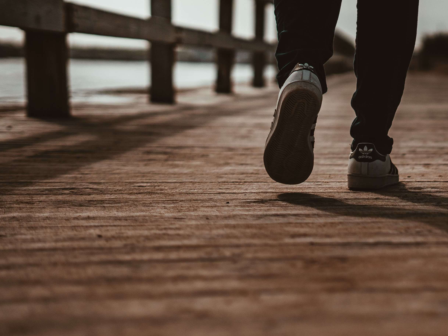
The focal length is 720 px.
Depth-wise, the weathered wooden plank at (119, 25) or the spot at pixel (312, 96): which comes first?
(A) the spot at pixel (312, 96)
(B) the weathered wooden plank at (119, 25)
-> A
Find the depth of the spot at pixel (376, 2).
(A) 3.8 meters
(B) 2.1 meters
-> B
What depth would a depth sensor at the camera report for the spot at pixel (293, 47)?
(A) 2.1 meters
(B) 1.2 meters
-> A
